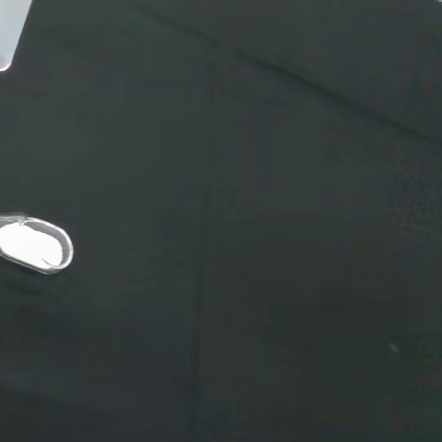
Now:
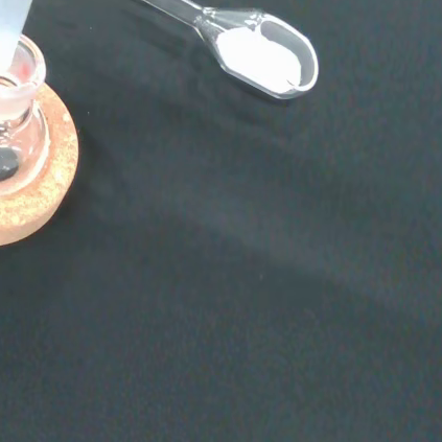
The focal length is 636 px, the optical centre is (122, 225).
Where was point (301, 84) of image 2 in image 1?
[62, 261]
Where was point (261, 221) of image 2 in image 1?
[37, 371]
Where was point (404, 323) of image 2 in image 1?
[152, 436]
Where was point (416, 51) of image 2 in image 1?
[151, 223]
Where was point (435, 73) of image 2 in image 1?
[166, 238]
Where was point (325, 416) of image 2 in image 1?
out of view
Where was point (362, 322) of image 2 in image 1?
[119, 440]
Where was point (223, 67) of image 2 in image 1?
[0, 254]
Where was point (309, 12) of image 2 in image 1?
[68, 203]
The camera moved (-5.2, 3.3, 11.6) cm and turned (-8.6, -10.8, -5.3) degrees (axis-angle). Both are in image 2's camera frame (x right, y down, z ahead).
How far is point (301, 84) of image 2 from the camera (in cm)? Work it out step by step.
Match in image 1: (62, 261)
Lens distortion: small
With the camera's turn undone = (62, 261) rotated by (8.6, 10.8, 5.3) degrees = (184, 165)
Shift in x = 184 - 301 = -117 px
Pixels from centre = 184 - 122 = 62 px
Depth = (focal length × move right - pixels from centre × move ahead) / shift = (636 × (-5.2) - 62 × 11.6) / (-117) = (-3307.2 - 719.2) / (-117) = -4026.4 / (-117) = 34.4 cm
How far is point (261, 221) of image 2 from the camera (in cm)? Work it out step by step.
Match in image 1: (37, 371)
Lens distortion: small
With the camera's turn undone = (37, 371) rotated by (8.6, 10.8, 5.3) degrees = (150, 269)
Shift in x = 150 - 261 = -111 px
Pixels from centre = 150 - 122 = 28 px
Depth = (focal length × move right - pixels from centre × move ahead) / shift = (636 × (-5.2) - 28 × 11.6) / (-111) = (-3307.2 - 324.8) / (-111) = -3632 / (-111) = 32.7 cm
